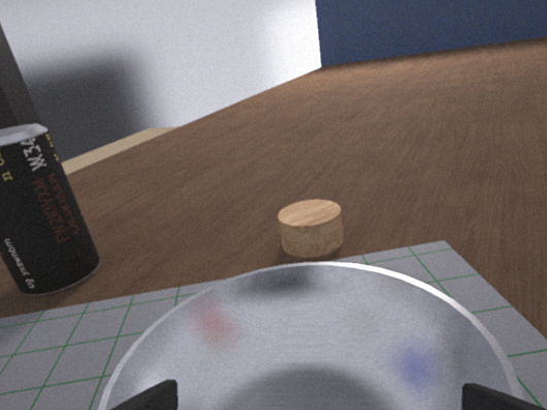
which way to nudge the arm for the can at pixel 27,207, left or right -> Left.
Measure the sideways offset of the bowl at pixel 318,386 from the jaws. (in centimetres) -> 0.6 centimeters to the right.
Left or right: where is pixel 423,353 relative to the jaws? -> Right.
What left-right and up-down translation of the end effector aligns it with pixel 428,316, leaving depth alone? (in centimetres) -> 5.4 centimeters to the right / 1.3 centimeters up.
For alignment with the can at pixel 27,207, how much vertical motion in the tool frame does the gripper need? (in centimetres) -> 6.8 centimeters up.
